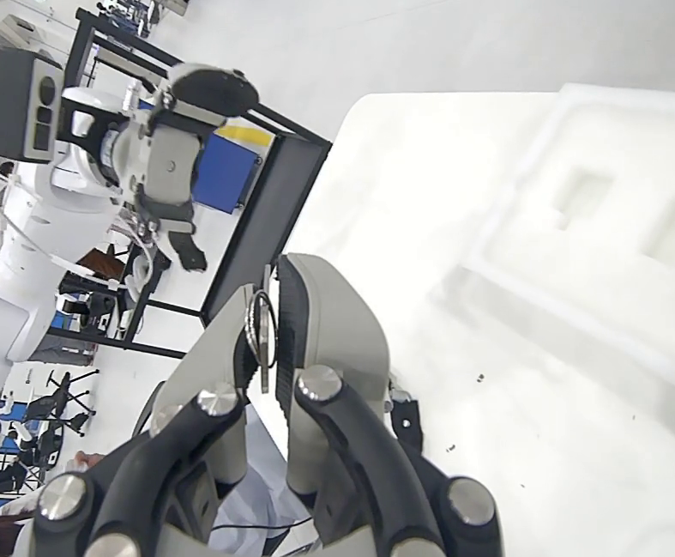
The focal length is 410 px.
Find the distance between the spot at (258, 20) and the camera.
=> Its depth is about 330.8 centimetres.
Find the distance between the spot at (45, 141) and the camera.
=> Its depth is about 24.4 centimetres.
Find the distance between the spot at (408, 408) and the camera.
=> Its depth is about 49.4 centimetres.
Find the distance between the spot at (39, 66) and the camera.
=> Its depth is about 22.3 centimetres.
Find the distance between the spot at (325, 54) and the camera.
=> Its depth is about 228.7 centimetres.
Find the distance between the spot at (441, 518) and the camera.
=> Its depth is about 7.2 centimetres.
